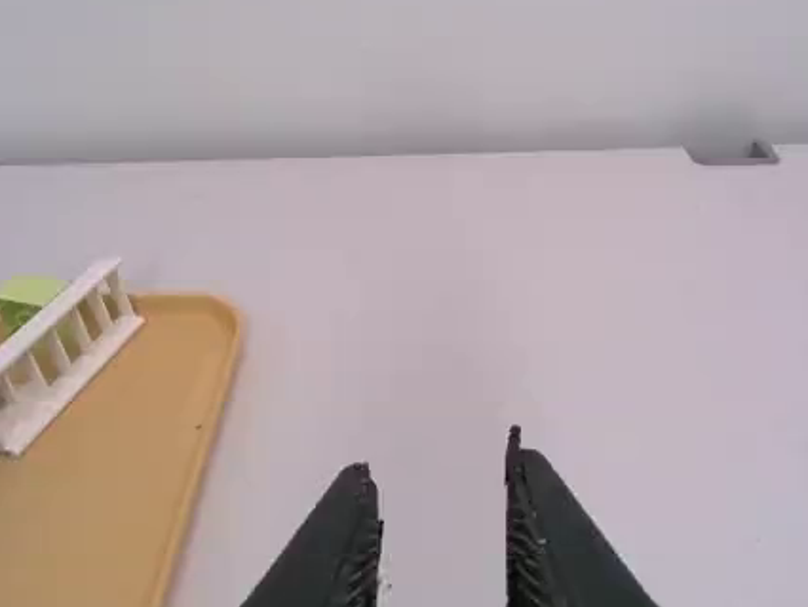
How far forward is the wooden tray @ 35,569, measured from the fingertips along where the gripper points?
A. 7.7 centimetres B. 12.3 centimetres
B
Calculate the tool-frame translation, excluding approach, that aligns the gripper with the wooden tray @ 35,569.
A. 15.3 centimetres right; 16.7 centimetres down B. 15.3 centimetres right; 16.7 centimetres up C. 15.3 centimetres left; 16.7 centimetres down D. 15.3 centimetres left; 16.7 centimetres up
C
